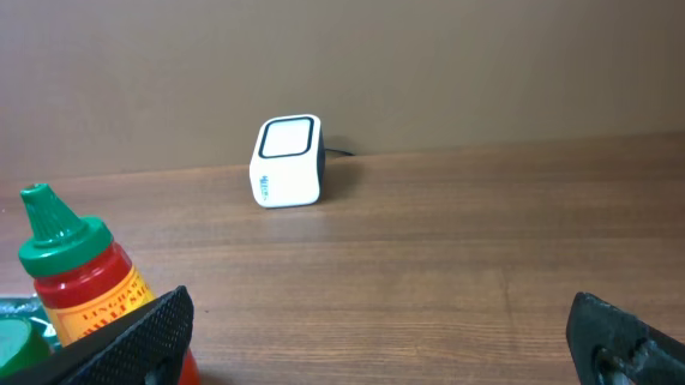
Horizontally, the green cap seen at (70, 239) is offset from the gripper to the left.
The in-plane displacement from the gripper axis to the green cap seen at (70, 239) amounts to 16.5 centimeters to the left and 4.8 centimeters down.
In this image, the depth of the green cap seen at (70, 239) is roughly 20.4 centimeters.
